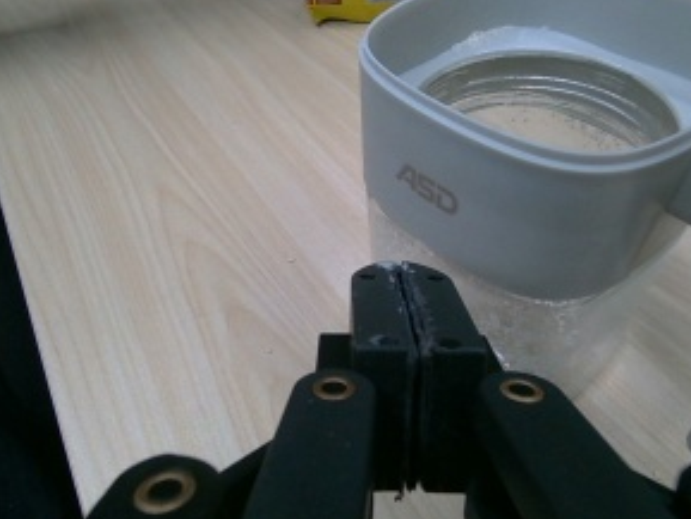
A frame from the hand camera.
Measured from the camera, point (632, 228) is 10 centimeters away.
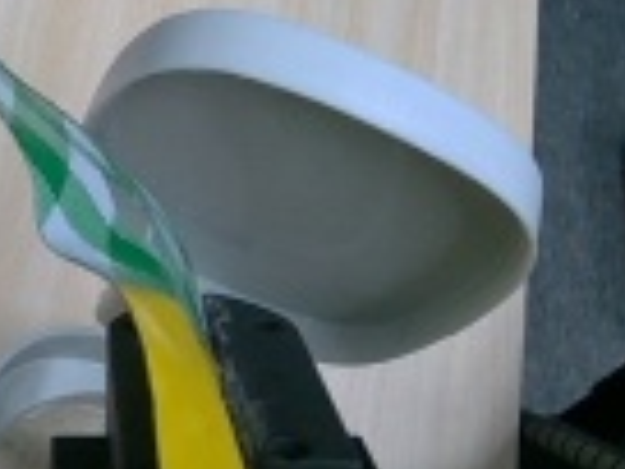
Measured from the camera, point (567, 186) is 132 centimeters away.
